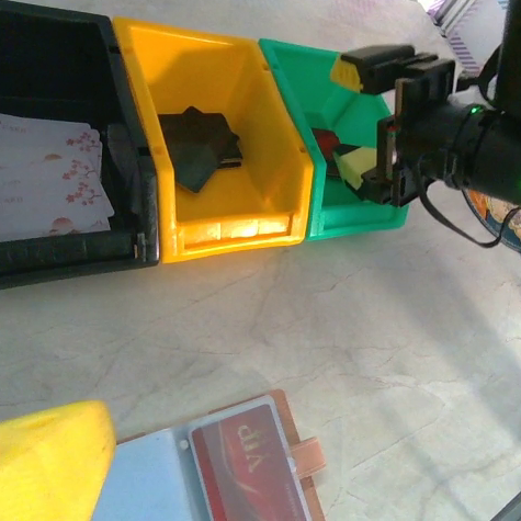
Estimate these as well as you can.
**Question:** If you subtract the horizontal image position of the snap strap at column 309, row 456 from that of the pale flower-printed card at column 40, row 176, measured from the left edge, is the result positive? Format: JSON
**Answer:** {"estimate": "no"}

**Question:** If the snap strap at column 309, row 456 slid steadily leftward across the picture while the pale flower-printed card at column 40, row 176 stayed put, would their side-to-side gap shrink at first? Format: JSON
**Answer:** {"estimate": "yes"}

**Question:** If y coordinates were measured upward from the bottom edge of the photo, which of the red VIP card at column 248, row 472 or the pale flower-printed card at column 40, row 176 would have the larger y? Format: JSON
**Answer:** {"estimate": "the pale flower-printed card"}

